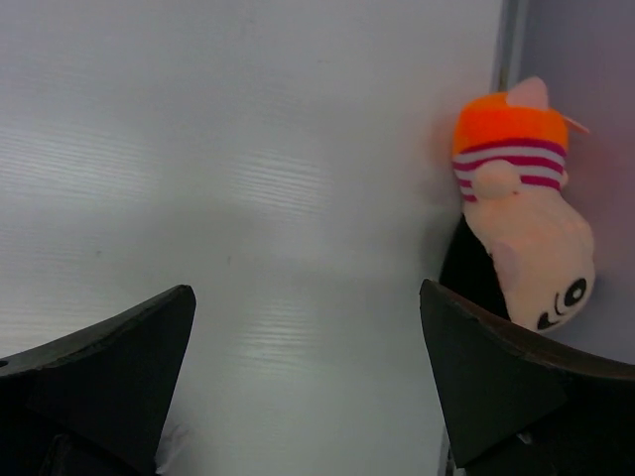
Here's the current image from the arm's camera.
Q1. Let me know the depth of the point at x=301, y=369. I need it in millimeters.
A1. 311 millimeters.

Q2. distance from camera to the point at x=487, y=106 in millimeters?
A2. I'd estimate 263 millimeters.

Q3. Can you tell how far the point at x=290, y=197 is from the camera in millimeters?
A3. 293 millimeters, roughly.

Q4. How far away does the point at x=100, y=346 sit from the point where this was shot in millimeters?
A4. Close to 87 millimeters.

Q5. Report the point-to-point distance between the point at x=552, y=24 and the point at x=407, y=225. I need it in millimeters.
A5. Around 196 millimeters, point to point.

